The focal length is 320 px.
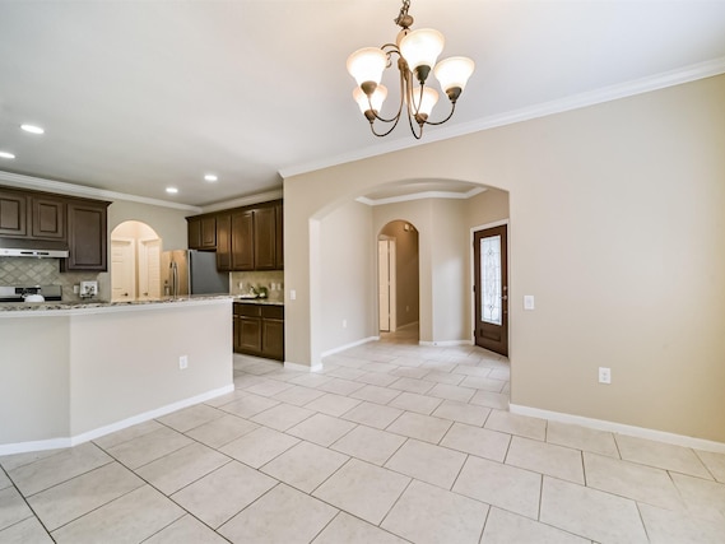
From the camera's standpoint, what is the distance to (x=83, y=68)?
2228 millimetres

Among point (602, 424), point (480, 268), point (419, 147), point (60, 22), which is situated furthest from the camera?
point (480, 268)

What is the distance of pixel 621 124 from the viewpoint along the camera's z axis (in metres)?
2.67

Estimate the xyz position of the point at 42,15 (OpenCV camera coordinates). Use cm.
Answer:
(-178, -142, 177)

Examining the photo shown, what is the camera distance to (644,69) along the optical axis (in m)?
2.43

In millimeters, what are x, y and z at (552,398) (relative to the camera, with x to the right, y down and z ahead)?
(1698, 1129, 2933)

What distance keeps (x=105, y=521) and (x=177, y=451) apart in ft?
2.32

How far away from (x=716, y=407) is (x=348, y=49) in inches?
143

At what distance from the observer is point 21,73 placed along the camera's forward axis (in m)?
2.26

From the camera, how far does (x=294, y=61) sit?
87.7 inches

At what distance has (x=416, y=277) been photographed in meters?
8.53

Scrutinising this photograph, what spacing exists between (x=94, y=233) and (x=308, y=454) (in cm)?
499

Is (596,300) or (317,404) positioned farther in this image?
(317,404)

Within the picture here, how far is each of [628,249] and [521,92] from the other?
5.06 ft

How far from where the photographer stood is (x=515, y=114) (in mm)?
2983

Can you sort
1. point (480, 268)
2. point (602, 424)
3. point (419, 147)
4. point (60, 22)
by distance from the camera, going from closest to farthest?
point (60, 22), point (602, 424), point (419, 147), point (480, 268)

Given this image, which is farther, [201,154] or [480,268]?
[480,268]

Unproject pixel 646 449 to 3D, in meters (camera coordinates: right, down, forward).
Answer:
(2.11, 1.32, 2.45)

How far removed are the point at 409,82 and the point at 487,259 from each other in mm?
4272

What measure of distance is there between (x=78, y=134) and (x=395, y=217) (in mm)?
4622

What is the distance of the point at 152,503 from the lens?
6.13 feet

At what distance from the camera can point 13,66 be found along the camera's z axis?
2.19m
